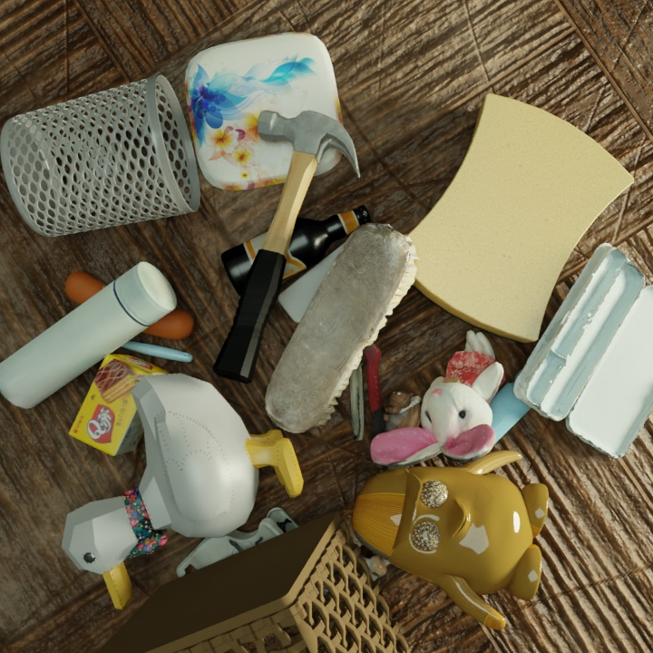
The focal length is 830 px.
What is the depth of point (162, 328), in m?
0.989
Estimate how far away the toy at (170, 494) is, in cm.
93.0
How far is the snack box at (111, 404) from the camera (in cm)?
98.2
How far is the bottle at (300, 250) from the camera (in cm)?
99.6
